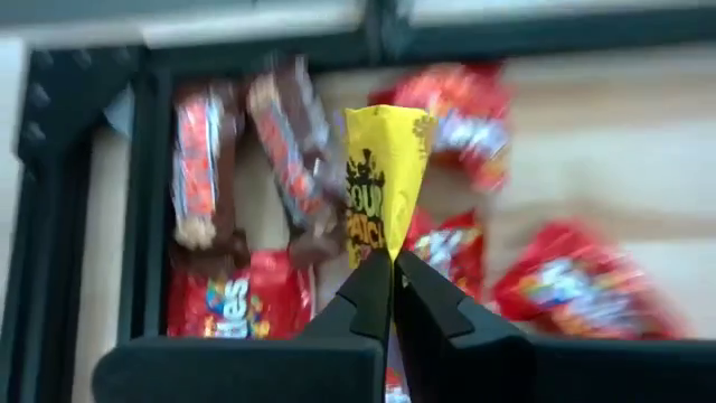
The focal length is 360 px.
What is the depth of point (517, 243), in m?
0.17
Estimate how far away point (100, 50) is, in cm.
18.3
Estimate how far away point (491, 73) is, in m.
0.18
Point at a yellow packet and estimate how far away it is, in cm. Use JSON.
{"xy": [376, 211], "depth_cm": 10.8}
